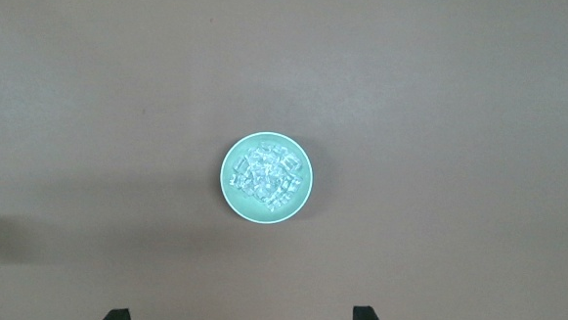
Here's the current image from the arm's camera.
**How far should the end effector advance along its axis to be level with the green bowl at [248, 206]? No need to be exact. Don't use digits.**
Forty-two centimetres.

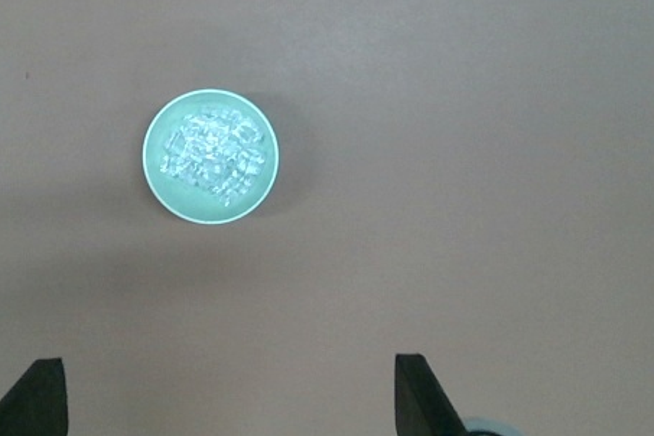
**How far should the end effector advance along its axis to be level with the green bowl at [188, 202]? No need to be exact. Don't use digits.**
Forty-two centimetres.

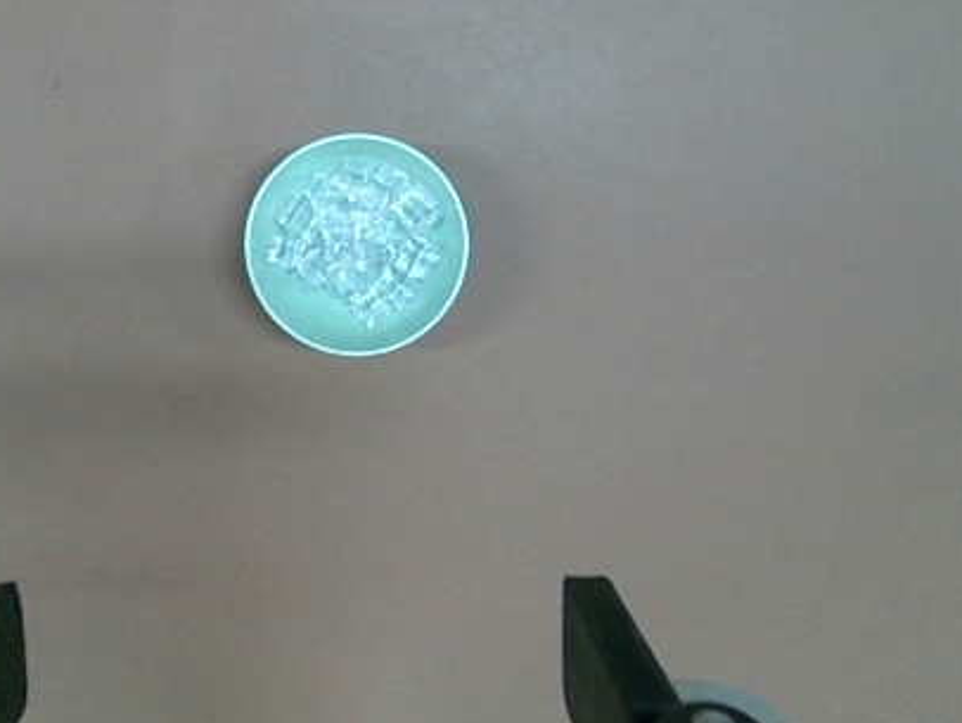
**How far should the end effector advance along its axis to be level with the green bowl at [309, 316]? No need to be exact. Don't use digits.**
Forty-one centimetres.

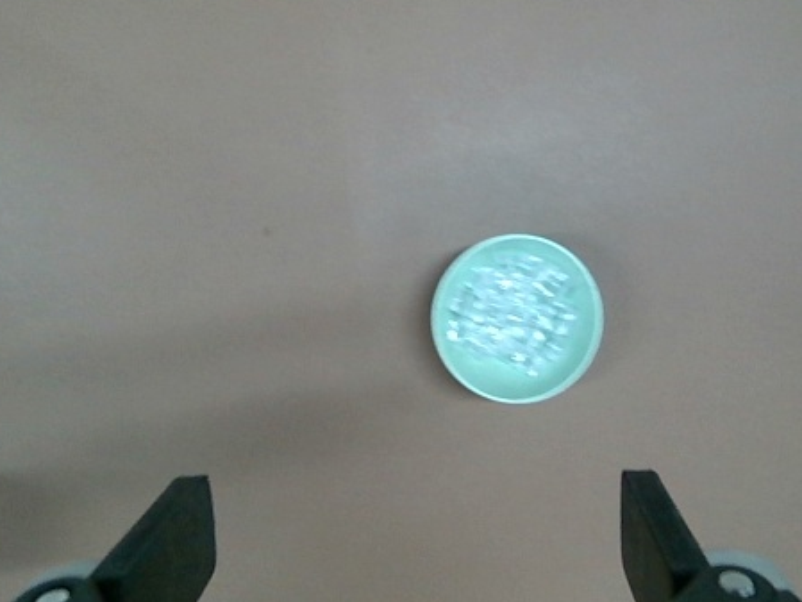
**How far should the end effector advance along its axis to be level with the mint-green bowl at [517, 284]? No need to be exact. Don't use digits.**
Forty-one centimetres.

